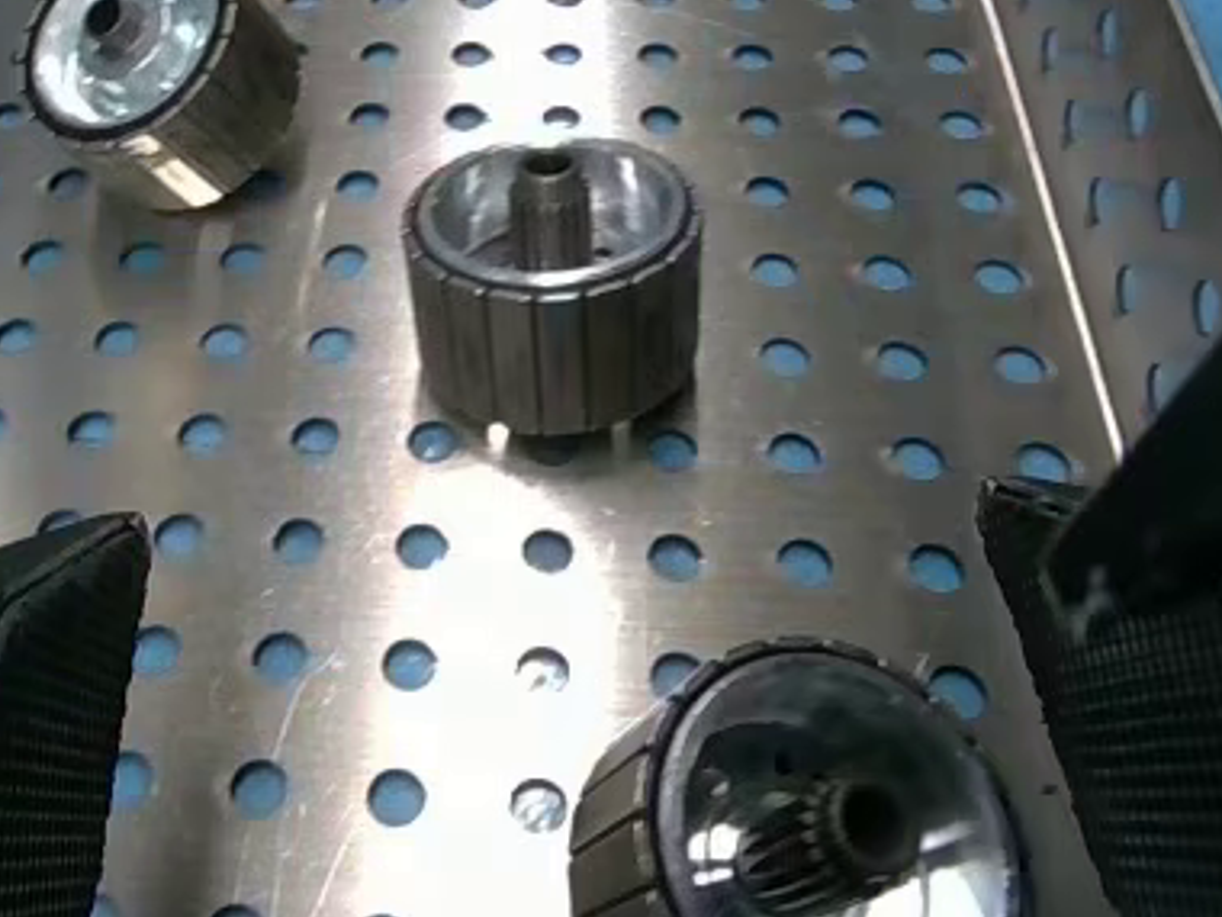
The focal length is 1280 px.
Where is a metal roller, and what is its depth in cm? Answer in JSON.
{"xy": [551, 259], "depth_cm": 15.1}
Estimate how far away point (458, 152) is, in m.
0.195
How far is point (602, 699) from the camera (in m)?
0.140
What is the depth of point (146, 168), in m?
0.184
